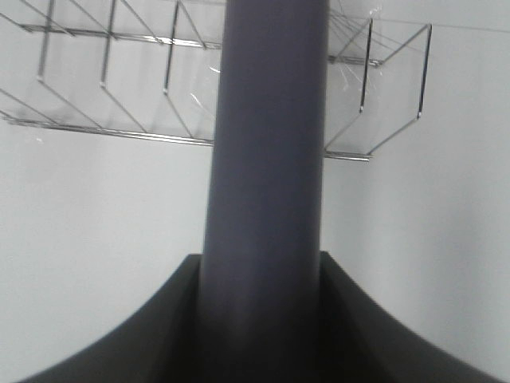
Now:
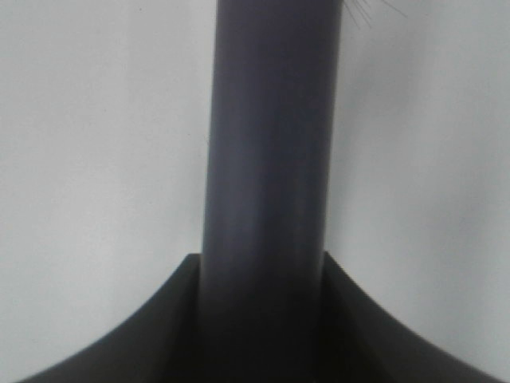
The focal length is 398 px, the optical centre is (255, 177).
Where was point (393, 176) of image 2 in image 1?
hidden
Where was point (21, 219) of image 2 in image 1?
[91, 333]
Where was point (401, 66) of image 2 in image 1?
[354, 212]
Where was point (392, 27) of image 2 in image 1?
[345, 186]
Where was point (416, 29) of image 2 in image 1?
[362, 187]
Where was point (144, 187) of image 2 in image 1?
hidden
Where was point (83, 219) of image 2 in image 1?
hidden
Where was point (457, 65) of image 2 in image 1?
[395, 210]
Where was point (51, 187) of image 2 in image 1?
[112, 309]
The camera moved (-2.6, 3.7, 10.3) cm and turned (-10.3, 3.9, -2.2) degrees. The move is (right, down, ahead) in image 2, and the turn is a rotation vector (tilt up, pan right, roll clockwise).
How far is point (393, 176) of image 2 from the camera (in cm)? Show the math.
In image 1: hidden, so can't triangulate
Estimated depth ≈ 24.3 cm
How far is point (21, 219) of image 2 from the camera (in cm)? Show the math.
In image 1: (91, 333)
Lens distortion: small
With the camera's turn undone = (91, 333) rotated by (10.3, -3.9, 2.2) degrees = (63, 252)
Parallax in x = 63 - 21 = 42 px
Pixels from centre = 63 - 255 = -192 px
Depth = (focal length * move right - pixels from centre * move ahead) / parallax = (398 * (-2.6) - (-192) * 10.3) / 42 = (-1034.8 - (-1977.6)) / 42 = 942.8 / 42 = 22.4 cm
